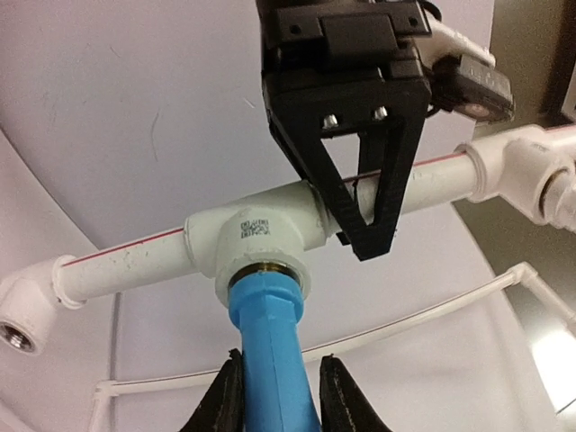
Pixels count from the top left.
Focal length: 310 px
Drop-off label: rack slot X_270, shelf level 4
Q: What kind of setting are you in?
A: Indoors, near plain pale panels
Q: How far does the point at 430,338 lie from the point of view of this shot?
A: approx. 553 mm
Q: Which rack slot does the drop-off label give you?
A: The label gives rack slot X_270.
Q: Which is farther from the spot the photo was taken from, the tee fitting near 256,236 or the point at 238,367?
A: the tee fitting near 256,236
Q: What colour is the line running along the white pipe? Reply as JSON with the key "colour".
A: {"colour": "red"}
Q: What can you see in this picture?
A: A black gripper is at a white pipe assembly with a tee-shaped joint, while a blue cylindrical piece connected to the joint sits between dark gripper fingers at the bottom.
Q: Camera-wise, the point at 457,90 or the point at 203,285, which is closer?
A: the point at 457,90
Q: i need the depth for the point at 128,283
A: approx. 143 mm
